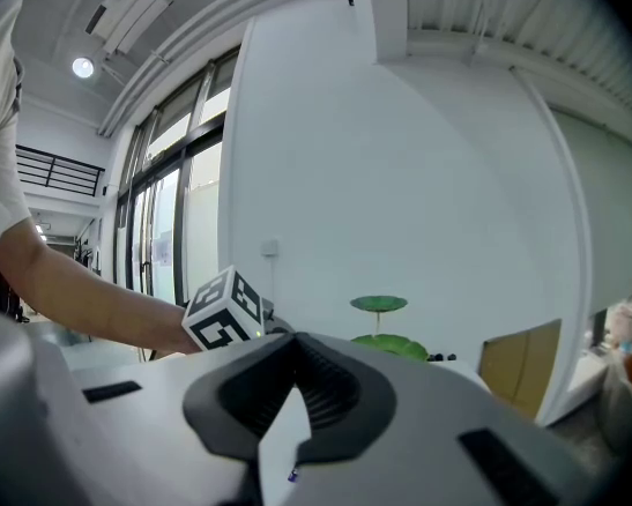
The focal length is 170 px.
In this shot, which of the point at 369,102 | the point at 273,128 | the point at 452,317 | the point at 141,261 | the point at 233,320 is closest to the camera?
the point at 233,320

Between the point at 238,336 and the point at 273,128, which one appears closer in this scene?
the point at 238,336

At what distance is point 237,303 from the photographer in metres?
0.16

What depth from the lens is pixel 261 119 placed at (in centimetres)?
94.5

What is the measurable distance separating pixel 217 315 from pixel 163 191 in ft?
8.65

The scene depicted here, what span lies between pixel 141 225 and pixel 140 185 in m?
0.77

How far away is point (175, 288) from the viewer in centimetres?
153.2

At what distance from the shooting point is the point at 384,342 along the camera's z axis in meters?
0.44

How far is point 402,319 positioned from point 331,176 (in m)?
0.76

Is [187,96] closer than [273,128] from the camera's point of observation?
No

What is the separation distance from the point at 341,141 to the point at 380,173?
272 mm

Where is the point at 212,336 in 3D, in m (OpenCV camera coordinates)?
(-0.100, 0.084, 0.145)

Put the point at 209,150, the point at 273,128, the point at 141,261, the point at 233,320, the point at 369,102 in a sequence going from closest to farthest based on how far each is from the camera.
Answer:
the point at 233,320, the point at 369,102, the point at 273,128, the point at 209,150, the point at 141,261

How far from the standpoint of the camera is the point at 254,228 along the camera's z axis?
93.4 centimetres

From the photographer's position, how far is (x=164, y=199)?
1.71m

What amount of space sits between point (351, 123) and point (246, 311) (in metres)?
1.02

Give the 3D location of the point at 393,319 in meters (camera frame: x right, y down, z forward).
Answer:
(0.354, 0.302, 0.748)

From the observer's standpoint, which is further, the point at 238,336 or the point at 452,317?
the point at 452,317

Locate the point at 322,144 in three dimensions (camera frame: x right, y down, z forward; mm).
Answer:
(47, -575, 838)

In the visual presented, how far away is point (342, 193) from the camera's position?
0.81 m

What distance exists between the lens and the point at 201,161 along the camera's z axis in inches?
62.23

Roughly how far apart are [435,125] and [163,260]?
276.1 centimetres

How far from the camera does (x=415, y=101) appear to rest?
714mm
